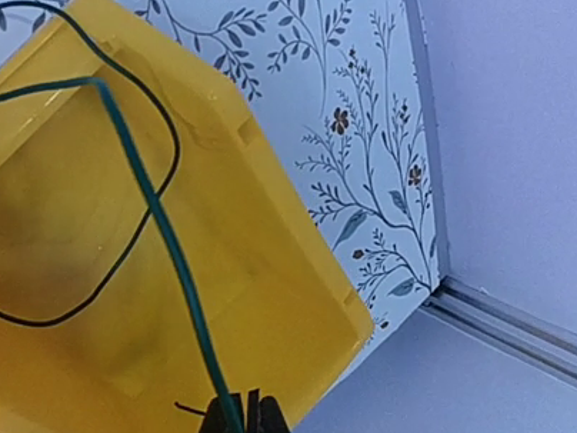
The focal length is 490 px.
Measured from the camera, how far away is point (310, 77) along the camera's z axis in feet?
0.818

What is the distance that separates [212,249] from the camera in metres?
0.236

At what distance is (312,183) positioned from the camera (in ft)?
0.903

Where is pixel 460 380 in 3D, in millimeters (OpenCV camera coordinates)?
(155, 148, 403)

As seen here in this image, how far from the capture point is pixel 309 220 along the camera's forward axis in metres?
0.167

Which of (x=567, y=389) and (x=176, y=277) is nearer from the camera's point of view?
(x=176, y=277)

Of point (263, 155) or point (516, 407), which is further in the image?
point (516, 407)

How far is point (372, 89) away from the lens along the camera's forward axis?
283mm

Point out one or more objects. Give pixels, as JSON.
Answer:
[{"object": "yellow bin", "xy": [250, 240]}]

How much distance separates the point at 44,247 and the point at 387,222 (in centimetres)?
22.5

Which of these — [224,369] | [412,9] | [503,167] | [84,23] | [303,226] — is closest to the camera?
[84,23]

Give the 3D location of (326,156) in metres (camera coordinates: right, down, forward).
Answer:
(0.022, -0.034, 0.275)

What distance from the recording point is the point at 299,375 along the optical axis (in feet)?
0.684

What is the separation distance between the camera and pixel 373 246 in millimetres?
331

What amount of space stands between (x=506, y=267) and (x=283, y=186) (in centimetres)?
31.3

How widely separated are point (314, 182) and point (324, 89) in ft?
0.172

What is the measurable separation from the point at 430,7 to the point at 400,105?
0.075m

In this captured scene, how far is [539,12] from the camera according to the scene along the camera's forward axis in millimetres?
248
